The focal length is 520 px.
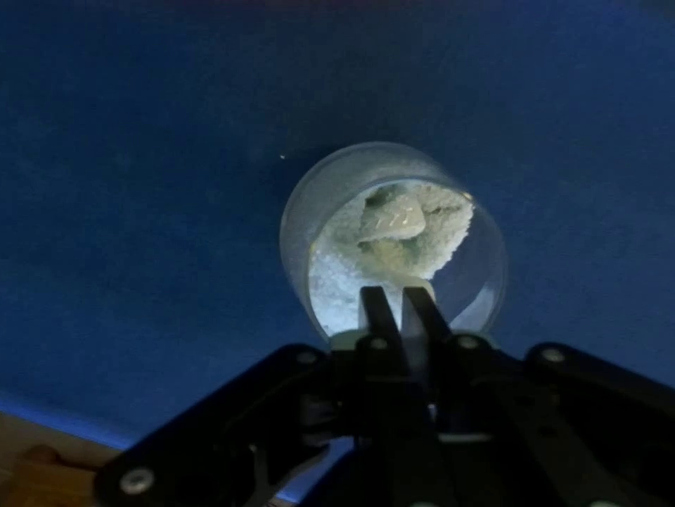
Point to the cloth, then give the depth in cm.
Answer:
(342, 258), 18.2 cm

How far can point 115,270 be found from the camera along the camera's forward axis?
28.0cm

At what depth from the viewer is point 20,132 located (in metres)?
0.258

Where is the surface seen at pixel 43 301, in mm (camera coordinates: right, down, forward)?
(-167, 27, 282)

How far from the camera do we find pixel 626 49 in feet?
0.855

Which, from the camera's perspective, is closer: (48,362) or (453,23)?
(453,23)

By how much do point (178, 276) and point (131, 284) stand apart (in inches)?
1.09

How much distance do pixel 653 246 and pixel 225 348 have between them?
243 mm

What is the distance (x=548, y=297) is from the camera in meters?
0.298

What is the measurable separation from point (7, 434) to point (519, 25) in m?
1.587

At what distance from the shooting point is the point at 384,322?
14.2cm

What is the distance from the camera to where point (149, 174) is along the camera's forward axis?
0.267 meters

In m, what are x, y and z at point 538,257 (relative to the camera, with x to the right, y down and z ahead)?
(0.110, 0.002, 0.291)

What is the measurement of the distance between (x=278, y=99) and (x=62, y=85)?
109 millimetres

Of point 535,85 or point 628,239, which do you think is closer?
point 535,85

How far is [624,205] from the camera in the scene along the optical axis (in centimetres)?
28.4

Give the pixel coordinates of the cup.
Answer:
[299, 232]

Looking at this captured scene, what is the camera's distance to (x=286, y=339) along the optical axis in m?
0.296
